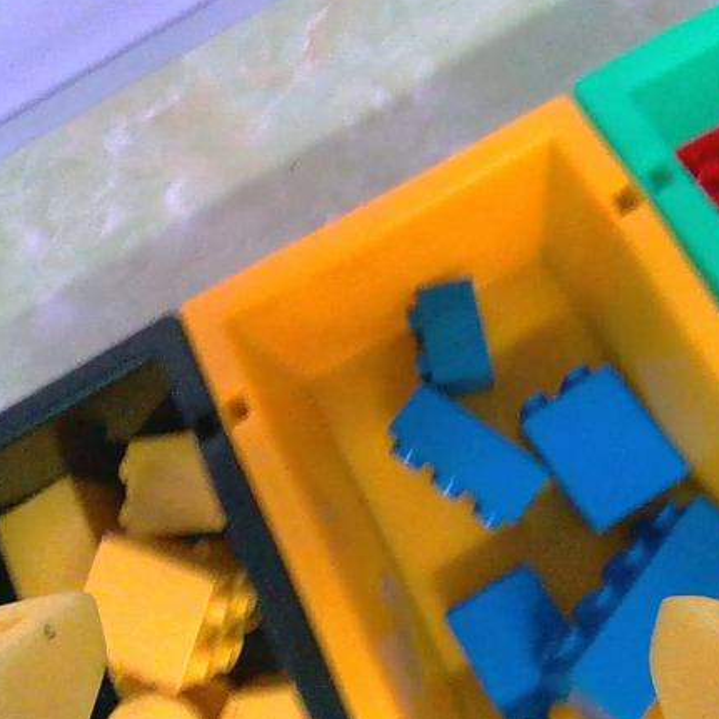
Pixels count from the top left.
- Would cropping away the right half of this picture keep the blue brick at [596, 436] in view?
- No.
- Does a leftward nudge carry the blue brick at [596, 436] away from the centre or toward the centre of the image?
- Toward the centre.
